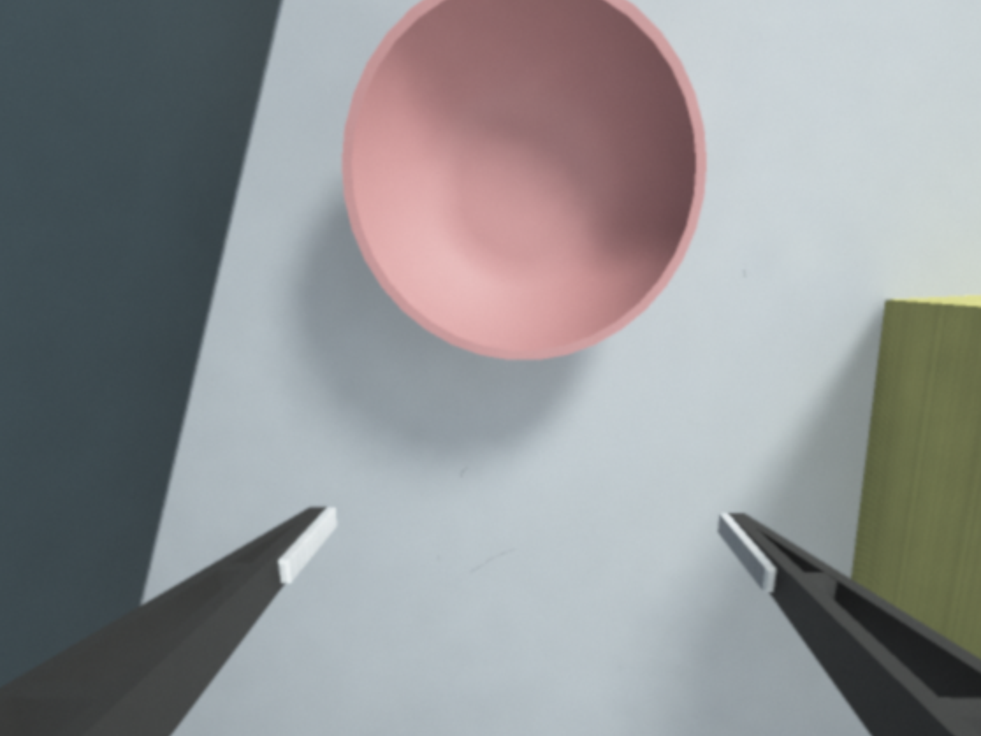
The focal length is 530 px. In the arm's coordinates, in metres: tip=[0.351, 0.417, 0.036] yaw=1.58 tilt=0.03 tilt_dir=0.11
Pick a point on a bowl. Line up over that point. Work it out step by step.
Bowl: at (524, 162)
Going straight down, the gripper lands at: (527, 407)
Gap right in the image ≈ -0.002 m
Gap up in the image ≈ 0.085 m
Image right, in the arm's axes = (cos(yaw), sin(yaw)) = (cos(1.58), sin(1.58)) = (-0.009, 1.000)
Image up, in the arm's axes = (-sin(yaw), cos(yaw)) = (-1.000, -0.009)
Move = gap right × image right + gap up × image up = -0.002 × (-0.009, 1.000) + 0.085 × (-1.000, -0.009) = (-0.085, -0.003) m
Target = tip + move = (0.351, 0.417) + (-0.085, -0.003) = (0.266, 0.414) m
Length of the move = √((-0.085)² + (-0.003)²) = 0.085 m
Lined up already (within 0.02 m)? 0.085 ≥ 0.02, so no
